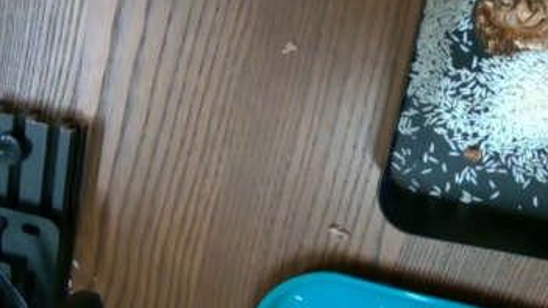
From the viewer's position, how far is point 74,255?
353mm

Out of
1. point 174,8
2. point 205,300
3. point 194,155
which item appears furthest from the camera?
point 205,300

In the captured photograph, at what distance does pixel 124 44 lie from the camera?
30.5cm

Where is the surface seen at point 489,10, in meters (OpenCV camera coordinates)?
(0.114, -0.076, 0.252)

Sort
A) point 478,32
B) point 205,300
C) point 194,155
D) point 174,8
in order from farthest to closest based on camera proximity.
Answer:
point 205,300 > point 194,155 > point 174,8 > point 478,32

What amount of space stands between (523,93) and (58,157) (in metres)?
0.27

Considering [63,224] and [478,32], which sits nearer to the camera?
[478,32]

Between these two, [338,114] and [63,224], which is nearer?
[338,114]

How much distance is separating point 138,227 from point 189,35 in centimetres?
12.7

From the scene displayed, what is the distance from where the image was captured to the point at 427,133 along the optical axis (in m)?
0.29

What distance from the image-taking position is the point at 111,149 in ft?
1.07

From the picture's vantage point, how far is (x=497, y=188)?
29.0 cm

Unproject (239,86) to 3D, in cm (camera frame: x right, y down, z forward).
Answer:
(-1.9, -3.9, 30.1)

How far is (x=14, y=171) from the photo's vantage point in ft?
1.05

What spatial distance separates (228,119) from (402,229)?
121mm

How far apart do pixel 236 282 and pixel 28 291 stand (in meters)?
0.12

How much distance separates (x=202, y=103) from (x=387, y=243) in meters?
0.14

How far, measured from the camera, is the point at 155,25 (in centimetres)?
29.9

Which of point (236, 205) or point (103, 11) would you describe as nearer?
point (103, 11)

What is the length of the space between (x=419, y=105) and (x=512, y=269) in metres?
0.12

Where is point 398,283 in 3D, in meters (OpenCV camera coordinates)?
(0.081, 0.084, 0.322)

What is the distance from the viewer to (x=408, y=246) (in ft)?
1.03

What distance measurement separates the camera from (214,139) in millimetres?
313
